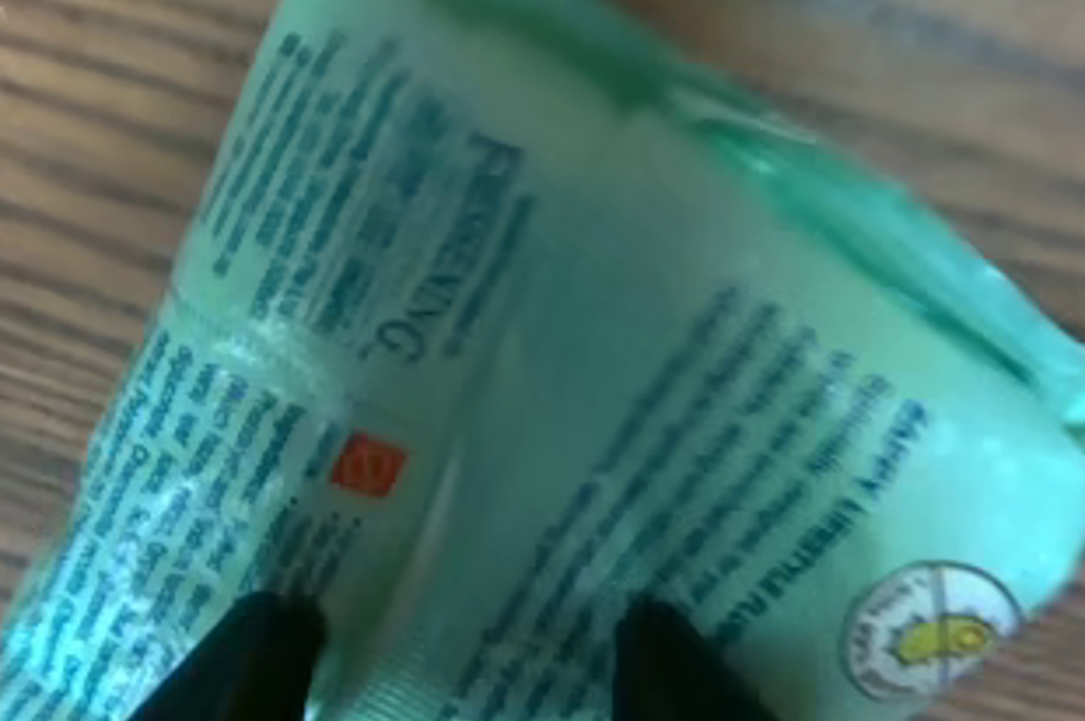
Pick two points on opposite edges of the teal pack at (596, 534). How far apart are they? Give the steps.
Physical size ≈ 7.1 cm
Opposite edges: (154, 321), (933, 696)
Size in the image = sqrt((933 - 154)^2 + (696 - 321)^2) = 865 px
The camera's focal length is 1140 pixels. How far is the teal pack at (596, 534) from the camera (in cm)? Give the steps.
Distance from the camera = focal length * physical size / size in the image = 1140 * 7.1 / 865 = 9.4 cm
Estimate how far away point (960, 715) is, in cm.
11.3
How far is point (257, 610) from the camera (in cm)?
8.7
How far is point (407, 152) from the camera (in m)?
0.088
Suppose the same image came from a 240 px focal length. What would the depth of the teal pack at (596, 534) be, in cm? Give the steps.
Distance from the camera = focal length * physical size / size in the image = 240 * 7.1 / 865 = 2.0 cm
